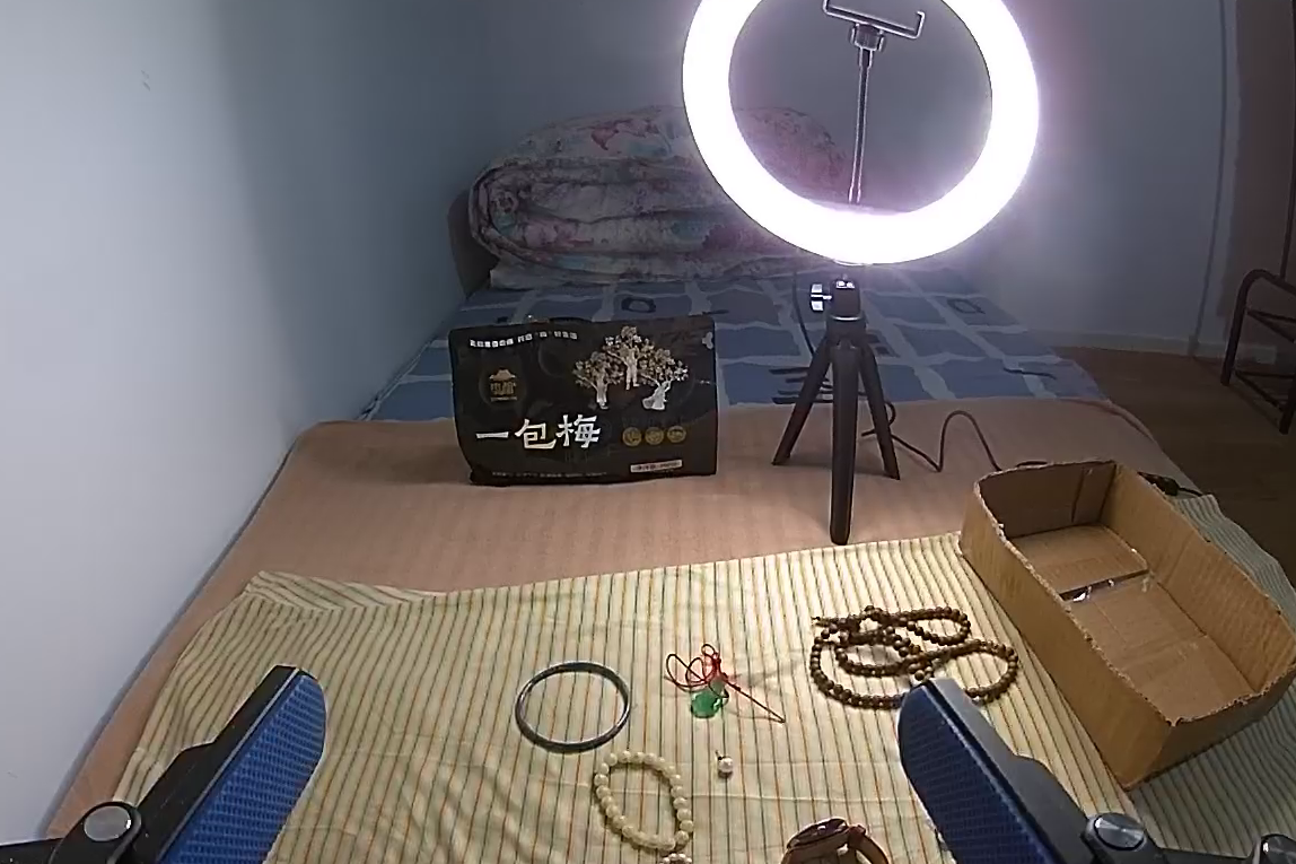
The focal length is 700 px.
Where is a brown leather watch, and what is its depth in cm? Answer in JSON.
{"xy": [830, 835], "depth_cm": 29.5}
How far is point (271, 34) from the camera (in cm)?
59.2
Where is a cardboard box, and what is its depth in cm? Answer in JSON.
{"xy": [1163, 646], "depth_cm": 36.5}
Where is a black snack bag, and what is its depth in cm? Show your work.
Location: (554, 396)
Endpoints: (453, 404), (716, 395)
Apparent size = √((716 − 453)² + (404 − 395)²) = 263 px
Actual size ≈ 23.3 cm
Distance = focal length × actual size / apparent size = 700 × 23.3 / 263 = 62.0 cm
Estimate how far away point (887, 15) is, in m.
0.364
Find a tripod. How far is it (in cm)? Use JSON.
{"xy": [842, 350], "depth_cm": 51.9}
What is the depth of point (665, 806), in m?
0.343
